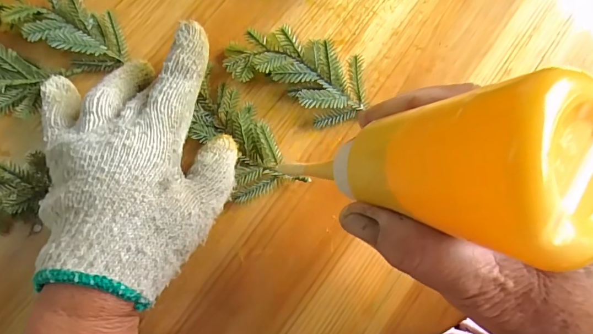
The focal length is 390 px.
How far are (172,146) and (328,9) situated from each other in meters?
0.172

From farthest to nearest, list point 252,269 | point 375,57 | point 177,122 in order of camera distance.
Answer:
point 375,57 → point 252,269 → point 177,122

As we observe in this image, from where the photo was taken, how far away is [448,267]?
141mm

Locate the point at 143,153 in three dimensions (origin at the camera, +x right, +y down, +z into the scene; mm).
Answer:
(-87, -8, 220)

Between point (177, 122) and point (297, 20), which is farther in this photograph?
point (297, 20)

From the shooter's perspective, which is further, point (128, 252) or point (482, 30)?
point (482, 30)

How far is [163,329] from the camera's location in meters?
0.255

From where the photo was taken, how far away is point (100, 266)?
195 mm

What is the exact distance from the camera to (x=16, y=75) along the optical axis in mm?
282

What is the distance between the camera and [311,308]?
26.2cm

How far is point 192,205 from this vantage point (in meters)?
0.226

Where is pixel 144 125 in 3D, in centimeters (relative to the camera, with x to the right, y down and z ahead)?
(-8.9, -2.5, 22.9)

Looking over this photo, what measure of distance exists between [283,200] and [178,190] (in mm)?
78

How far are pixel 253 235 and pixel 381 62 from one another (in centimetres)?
16.3

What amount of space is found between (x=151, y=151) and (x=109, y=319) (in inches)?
3.56

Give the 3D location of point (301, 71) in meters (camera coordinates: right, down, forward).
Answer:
(0.003, -0.069, 0.280)

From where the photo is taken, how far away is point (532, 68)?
0.990 ft

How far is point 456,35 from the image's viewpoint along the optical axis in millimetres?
309

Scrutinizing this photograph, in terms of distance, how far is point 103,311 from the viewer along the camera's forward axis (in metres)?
0.194

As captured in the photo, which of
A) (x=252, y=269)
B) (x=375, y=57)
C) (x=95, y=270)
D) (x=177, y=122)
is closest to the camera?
(x=95, y=270)

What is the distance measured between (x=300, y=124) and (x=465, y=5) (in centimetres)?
17.0

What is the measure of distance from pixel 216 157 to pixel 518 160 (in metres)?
0.191

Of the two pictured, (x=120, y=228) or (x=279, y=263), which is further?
(x=279, y=263)
